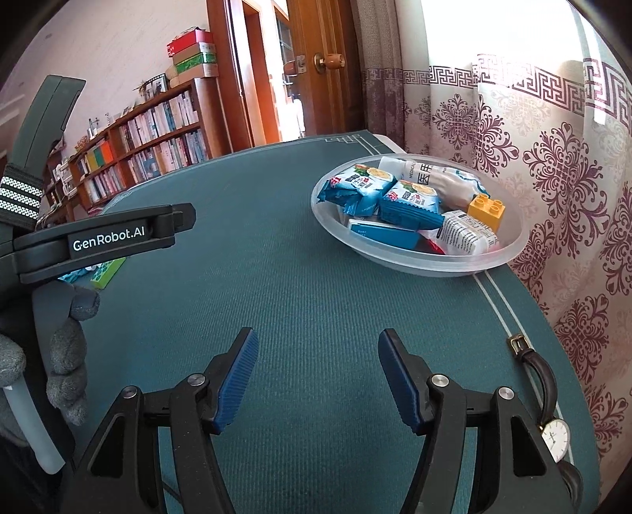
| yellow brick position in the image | column 486, row 209 |
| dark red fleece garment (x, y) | not in this picture |
